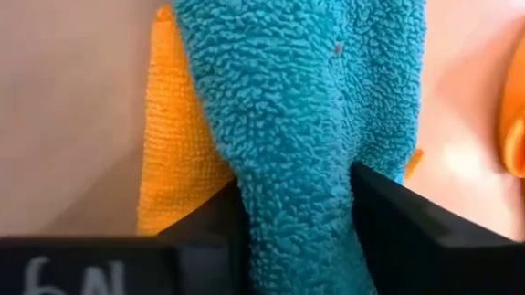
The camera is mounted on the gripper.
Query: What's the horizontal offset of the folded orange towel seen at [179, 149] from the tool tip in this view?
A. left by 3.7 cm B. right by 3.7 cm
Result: A. left by 3.7 cm
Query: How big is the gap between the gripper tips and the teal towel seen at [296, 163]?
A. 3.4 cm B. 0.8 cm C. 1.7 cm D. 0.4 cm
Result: A. 3.4 cm
